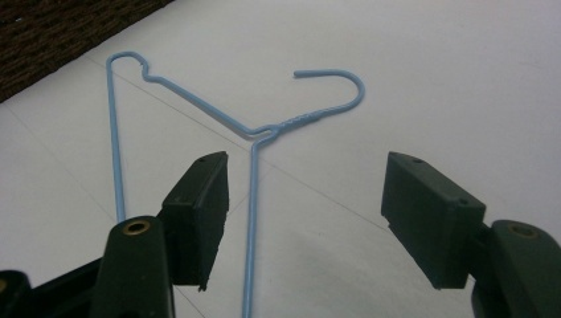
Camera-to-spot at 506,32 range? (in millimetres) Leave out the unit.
241
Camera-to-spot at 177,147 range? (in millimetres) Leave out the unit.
218
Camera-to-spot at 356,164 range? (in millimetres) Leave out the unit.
185
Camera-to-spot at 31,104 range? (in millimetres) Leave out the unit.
283
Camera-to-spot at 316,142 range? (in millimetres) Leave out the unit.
201
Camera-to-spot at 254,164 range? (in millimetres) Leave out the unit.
196
